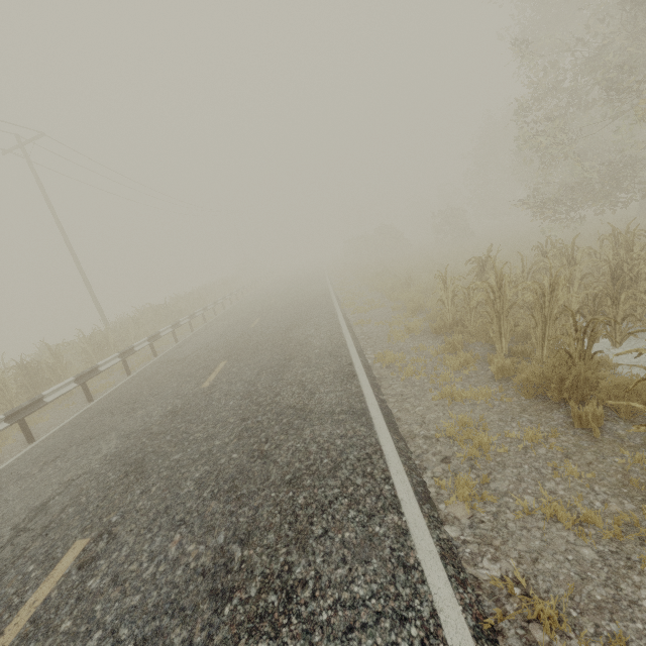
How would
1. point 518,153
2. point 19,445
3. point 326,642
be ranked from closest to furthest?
1. point 326,642
2. point 19,445
3. point 518,153

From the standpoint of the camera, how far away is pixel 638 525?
2.68m

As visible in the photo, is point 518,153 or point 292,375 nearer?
point 292,375

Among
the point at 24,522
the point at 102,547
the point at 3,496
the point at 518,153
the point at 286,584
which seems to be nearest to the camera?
the point at 286,584

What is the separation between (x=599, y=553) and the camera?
2574 mm

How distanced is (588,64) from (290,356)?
49.6 feet

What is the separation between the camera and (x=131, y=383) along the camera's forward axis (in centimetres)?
976

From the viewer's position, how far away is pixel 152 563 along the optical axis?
3.13 metres

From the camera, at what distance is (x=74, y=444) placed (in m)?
6.32

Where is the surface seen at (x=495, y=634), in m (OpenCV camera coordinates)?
(1.17, 2.13, 2.21)

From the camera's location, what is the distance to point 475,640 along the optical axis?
212cm

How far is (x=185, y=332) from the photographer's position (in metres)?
17.8

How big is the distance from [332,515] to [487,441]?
2098mm

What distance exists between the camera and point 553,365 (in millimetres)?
4582

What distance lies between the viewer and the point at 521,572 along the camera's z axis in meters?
2.56

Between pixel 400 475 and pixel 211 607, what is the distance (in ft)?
7.00

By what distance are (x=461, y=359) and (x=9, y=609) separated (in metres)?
6.66

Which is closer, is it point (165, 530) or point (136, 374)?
point (165, 530)

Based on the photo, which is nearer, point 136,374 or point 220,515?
point 220,515

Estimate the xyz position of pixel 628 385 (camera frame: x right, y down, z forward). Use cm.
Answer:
(391, 79, 413)

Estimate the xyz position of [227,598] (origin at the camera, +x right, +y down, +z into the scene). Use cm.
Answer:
(-79, 227, 266)
